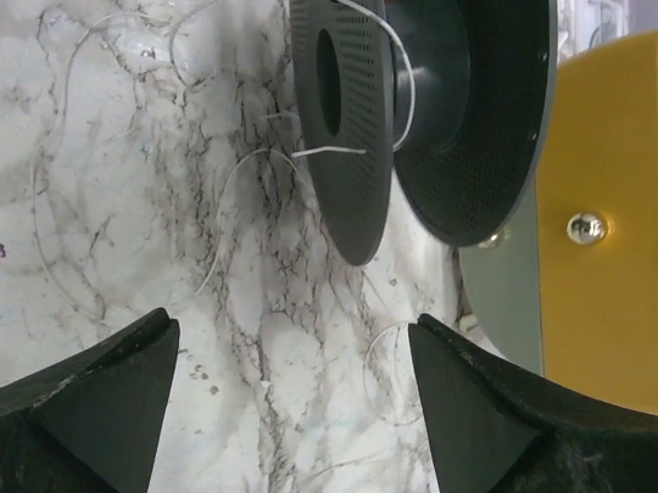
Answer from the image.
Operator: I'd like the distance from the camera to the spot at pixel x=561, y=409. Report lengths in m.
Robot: 0.07 metres
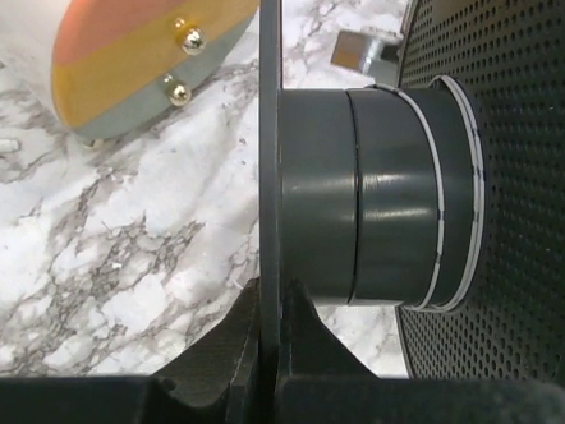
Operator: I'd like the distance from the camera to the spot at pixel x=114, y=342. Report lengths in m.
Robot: 0.44 metres
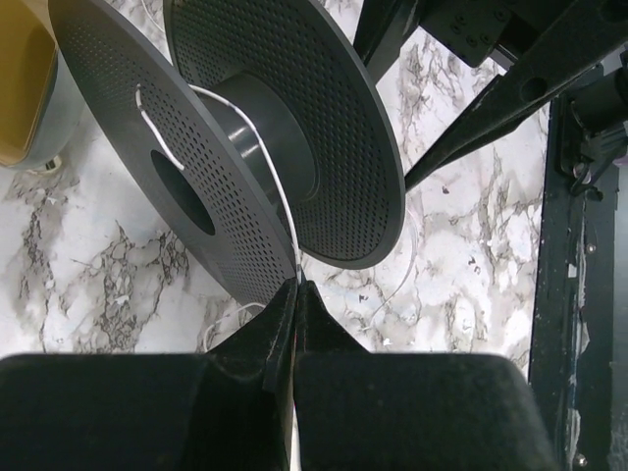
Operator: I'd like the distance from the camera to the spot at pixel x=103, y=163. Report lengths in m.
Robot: 0.29 metres
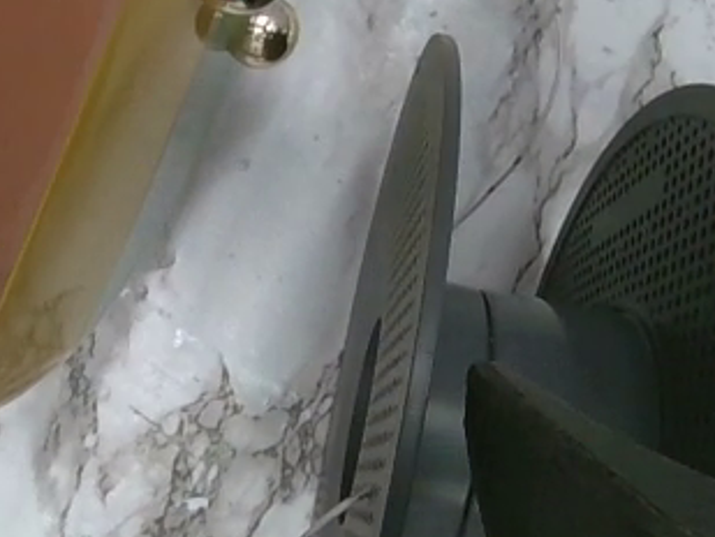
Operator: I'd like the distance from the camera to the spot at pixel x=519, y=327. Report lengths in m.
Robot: 0.22 metres
